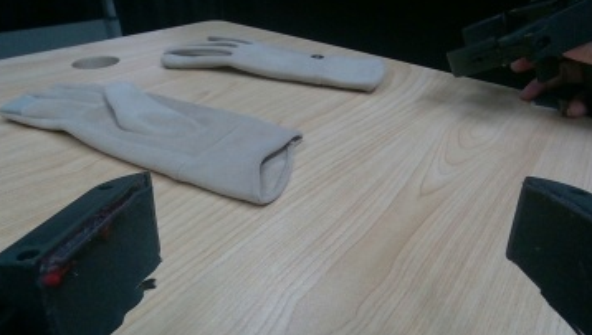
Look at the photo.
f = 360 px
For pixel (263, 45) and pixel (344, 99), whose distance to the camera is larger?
pixel (263, 45)
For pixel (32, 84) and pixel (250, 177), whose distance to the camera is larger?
pixel (32, 84)
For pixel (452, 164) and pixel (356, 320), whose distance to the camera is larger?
pixel (452, 164)
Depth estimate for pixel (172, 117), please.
about 11.6 inches
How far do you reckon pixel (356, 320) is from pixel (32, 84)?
about 14.9 inches
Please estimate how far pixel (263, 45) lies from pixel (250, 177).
about 9.6 inches
